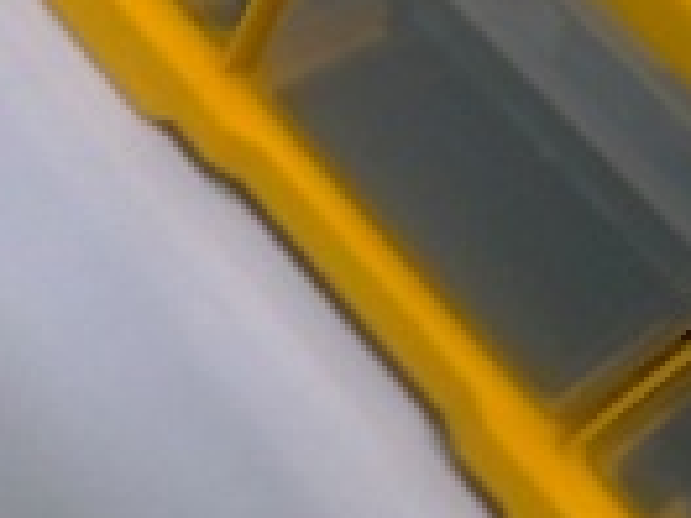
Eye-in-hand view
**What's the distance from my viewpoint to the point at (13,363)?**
24.2 cm from the camera.

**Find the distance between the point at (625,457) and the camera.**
It's roughly 25.1 cm from the lens.

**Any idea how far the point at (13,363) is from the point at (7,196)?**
It comes to 4.6 cm.

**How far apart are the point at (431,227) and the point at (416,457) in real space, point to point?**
It's about 5.5 cm.

